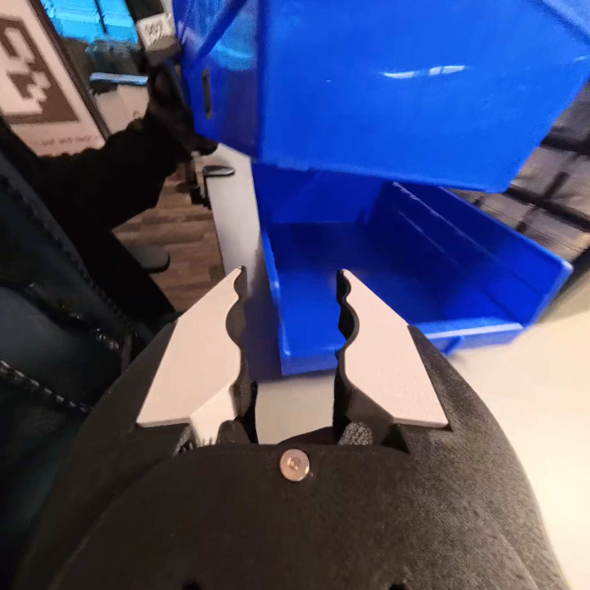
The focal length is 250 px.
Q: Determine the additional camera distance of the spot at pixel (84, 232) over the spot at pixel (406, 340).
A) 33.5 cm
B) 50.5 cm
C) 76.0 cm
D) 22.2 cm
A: D
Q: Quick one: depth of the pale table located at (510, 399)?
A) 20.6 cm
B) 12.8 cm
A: A
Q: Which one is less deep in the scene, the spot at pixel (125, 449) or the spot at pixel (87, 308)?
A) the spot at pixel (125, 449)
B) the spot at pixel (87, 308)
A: A
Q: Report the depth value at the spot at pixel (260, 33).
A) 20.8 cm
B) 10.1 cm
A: B
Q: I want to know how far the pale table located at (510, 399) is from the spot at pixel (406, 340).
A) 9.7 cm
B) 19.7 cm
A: B
